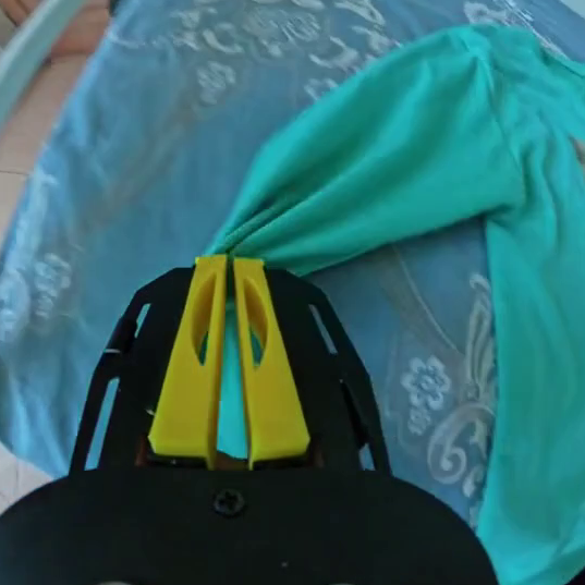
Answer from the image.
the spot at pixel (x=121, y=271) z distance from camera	23.3 centimetres.
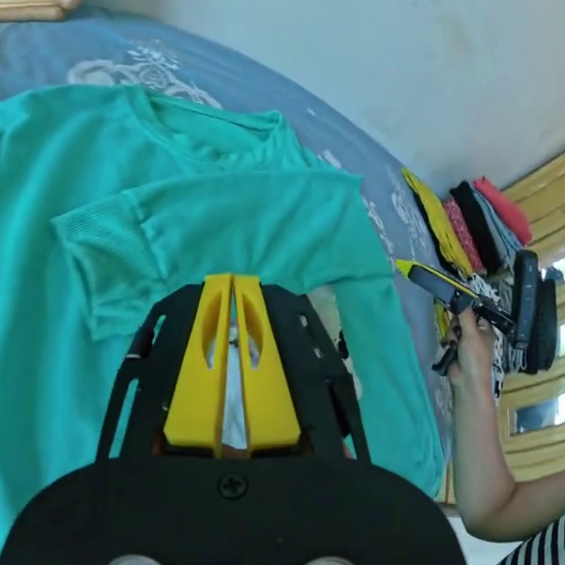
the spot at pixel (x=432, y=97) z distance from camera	79.1 centimetres.
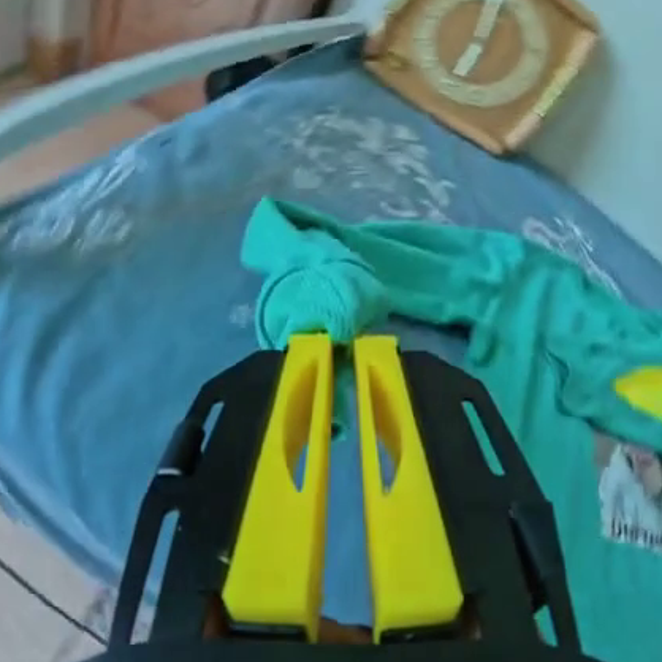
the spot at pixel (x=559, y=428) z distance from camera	49.7 centimetres.
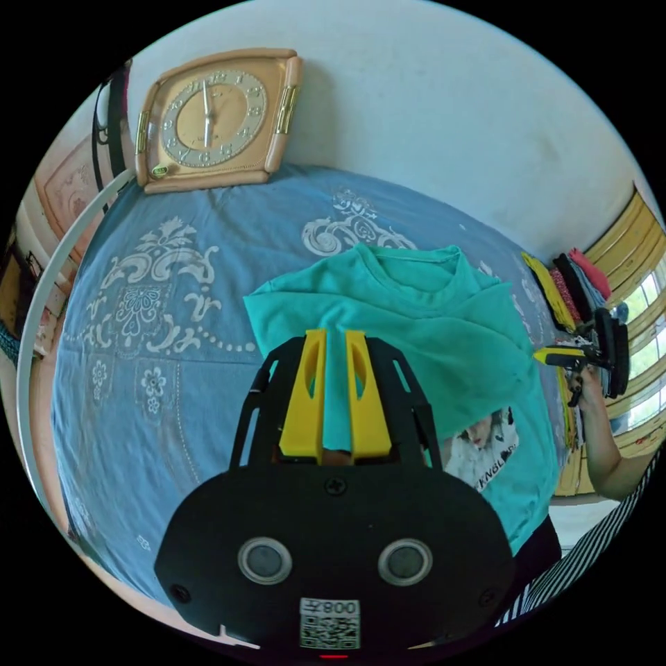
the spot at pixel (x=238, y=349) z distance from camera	23.8 centimetres.
